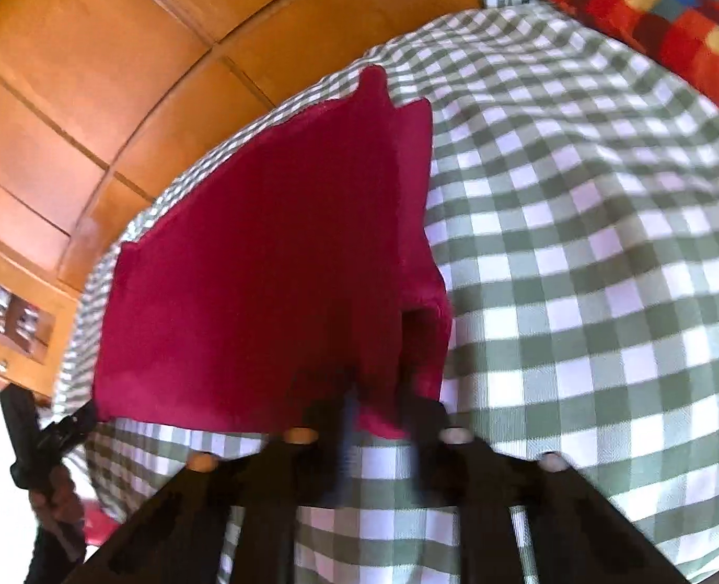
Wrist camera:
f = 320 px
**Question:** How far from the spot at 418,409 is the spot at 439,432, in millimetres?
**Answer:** 14 mm

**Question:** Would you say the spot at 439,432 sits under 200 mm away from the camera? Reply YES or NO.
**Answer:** YES

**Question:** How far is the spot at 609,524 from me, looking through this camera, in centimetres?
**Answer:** 3.9 cm

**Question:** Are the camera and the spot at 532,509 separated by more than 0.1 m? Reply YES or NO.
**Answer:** NO

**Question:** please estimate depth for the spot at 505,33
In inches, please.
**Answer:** 8.7 in

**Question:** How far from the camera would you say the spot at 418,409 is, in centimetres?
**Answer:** 9.3 cm

